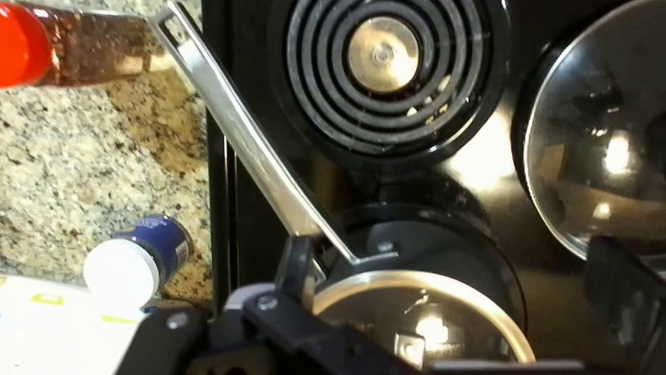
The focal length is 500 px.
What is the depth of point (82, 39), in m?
0.38
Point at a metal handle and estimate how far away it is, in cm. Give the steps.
Position in the image: (304, 220)
Endpoints: (161, 11), (318, 236)
Size in pixels = sqrt((318 - 161)**2 + (236 - 11)**2) = 274 px
True size ~ 15.8 cm
Distance = focal length * true size / size in pixels = 500 * 15.8 / 274 = 28.8 cm
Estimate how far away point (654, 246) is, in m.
0.42
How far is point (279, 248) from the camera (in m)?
0.46
